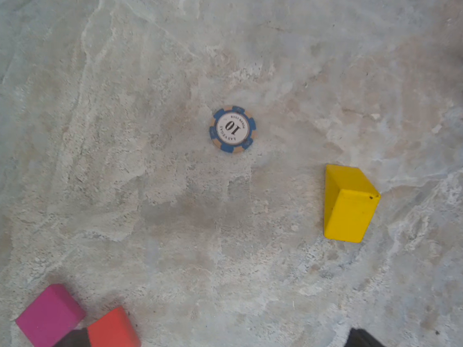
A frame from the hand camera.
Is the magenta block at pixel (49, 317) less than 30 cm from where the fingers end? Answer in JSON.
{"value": true}
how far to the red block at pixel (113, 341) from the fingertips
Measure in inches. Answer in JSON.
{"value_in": 4.7}
